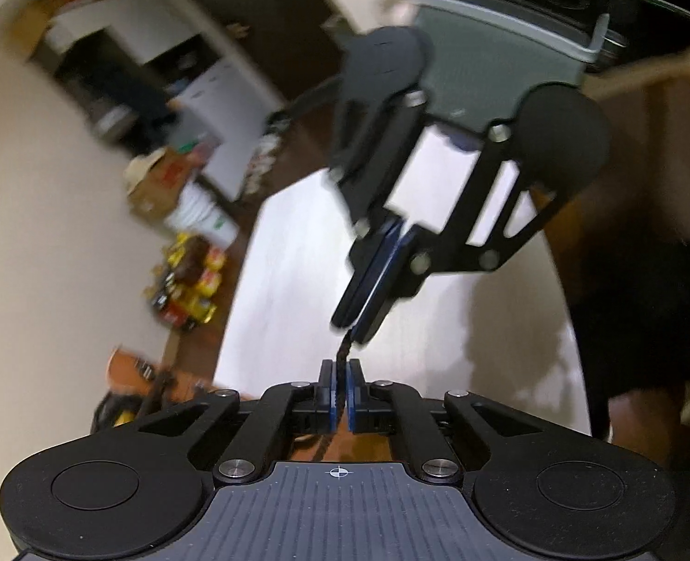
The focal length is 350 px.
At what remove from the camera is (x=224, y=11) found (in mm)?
2325

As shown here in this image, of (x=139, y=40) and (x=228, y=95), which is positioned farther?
(x=228, y=95)

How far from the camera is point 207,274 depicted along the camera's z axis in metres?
1.77

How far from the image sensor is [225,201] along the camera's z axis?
6.961 feet

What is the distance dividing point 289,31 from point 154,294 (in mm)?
2566

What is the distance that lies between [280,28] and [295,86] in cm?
63.5

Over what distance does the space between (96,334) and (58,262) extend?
40.9 cm

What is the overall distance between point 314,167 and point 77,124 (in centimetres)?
155.2

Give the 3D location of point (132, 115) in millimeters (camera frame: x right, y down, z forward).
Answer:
(-1329, -1047, 1703)

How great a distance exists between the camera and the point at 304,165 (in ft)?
7.06

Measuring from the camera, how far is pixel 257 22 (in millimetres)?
2456

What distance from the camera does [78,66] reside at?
1.39 metres

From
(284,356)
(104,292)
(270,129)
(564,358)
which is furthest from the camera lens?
(270,129)

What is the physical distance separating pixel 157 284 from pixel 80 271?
45.8 cm

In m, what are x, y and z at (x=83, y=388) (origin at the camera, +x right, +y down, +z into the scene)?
(-1.212, 0.498, 1.213)

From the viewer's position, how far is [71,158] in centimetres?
140.8

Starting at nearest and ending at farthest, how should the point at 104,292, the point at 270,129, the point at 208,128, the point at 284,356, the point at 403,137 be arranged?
1. the point at 403,137
2. the point at 284,356
3. the point at 104,292
4. the point at 208,128
5. the point at 270,129

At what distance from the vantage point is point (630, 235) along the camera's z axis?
0.79 metres

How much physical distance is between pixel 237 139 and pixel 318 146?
66.7cm

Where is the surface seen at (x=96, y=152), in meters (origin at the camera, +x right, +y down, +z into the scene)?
(-1.475, -0.767, 1.575)

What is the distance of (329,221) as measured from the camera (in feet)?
1.39

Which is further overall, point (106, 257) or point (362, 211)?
point (106, 257)

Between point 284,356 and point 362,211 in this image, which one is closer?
point 362,211
